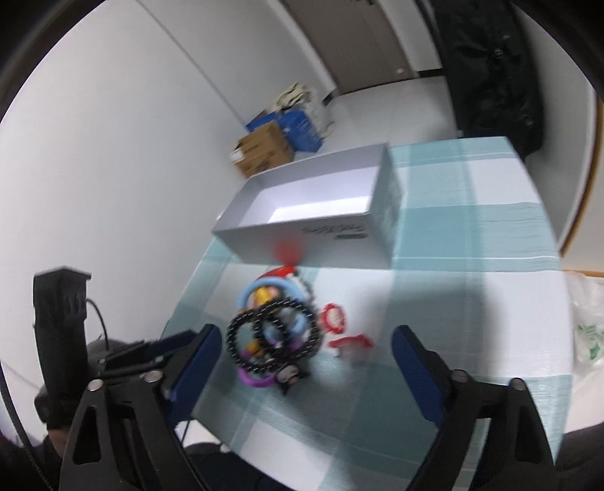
[request] Distance of point <260, 409> from the lens? Roughly is fine.
[reply] 16 cm.
[request] What's the depth of point <147, 400> in this frame? Roughly is fine.
[reply] 5 cm.
[request] Identify whichever of point <426, 115> and point <464, 296> lies farther from the camera.
[reply] Point <426, 115>.
[request] Between point <235, 284> and point <260, 409>, what's the distance? Roughly is fine.
[reply] 15 cm.
